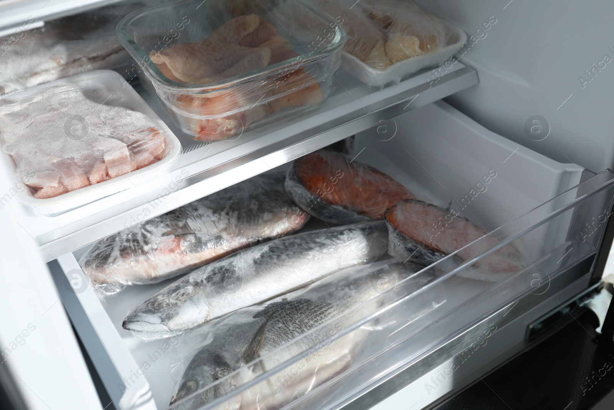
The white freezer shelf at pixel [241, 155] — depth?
59.9 cm
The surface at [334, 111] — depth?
64.1 cm
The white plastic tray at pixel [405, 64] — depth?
66.9 cm
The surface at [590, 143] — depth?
64.2 cm
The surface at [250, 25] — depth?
66.9 cm
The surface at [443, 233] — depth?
70.7 cm
